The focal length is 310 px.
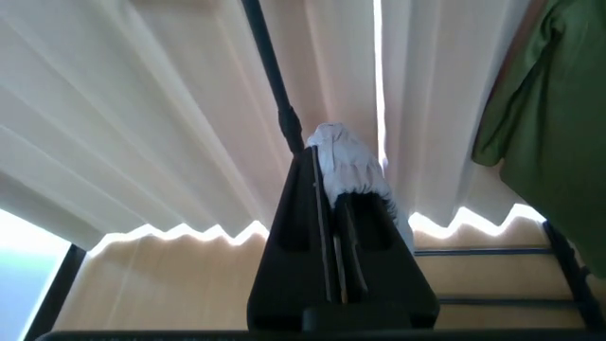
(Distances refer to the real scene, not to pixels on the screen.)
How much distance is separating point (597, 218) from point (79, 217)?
1632mm

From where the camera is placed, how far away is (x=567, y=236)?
64.7cm

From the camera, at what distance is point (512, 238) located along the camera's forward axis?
1.056m

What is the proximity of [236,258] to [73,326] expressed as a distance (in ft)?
2.497

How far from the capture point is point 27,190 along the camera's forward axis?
1119mm

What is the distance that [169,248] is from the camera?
1386 millimetres

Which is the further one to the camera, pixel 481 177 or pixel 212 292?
pixel 212 292

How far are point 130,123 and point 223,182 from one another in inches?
14.76

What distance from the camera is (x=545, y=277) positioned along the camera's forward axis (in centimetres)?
96.5

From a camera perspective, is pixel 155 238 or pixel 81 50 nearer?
pixel 81 50

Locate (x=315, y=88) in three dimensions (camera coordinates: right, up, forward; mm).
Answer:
(38, 184, 693)

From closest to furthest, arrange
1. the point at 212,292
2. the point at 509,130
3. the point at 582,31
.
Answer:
1. the point at 582,31
2. the point at 509,130
3. the point at 212,292

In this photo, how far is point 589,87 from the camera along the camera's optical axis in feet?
1.583

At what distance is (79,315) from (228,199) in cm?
87.9

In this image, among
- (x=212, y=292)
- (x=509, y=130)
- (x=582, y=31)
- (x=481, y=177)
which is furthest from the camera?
(x=212, y=292)

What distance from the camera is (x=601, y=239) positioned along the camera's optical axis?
1.837ft

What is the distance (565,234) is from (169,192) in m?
1.095

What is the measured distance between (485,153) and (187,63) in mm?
723

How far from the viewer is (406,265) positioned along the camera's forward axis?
0.084m

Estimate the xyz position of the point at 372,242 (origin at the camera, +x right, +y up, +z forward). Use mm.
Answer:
(22, -21, 91)

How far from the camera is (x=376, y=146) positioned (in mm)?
759

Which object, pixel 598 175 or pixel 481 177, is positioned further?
pixel 481 177

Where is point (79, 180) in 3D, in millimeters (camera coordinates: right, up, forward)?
(-749, -32, 1057)
